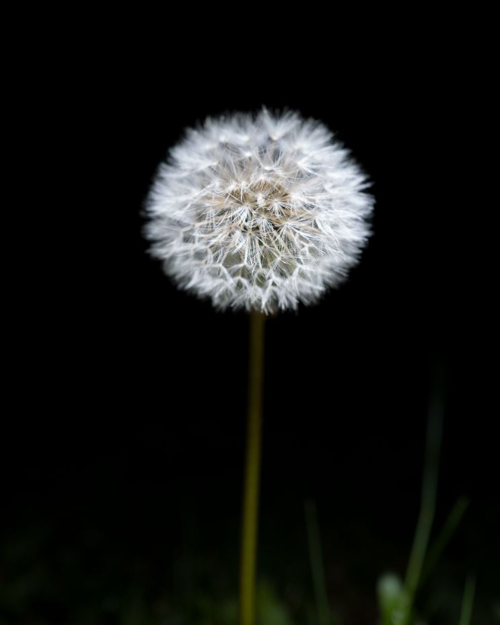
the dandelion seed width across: 4 cm
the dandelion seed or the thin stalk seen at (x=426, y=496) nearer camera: The dandelion seed
